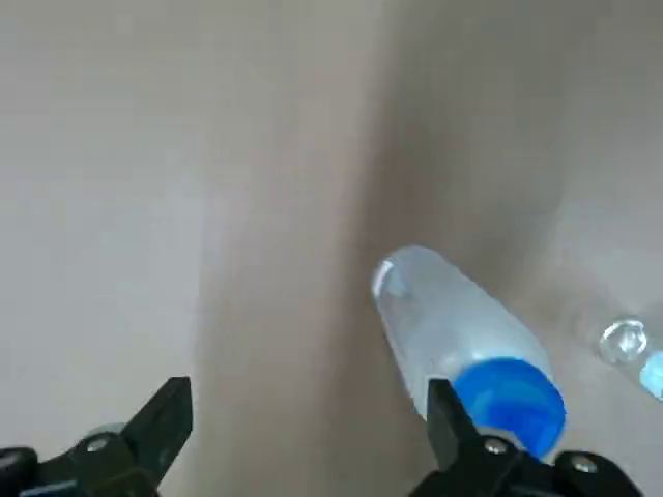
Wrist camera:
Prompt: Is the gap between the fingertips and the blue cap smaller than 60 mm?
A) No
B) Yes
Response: A) No

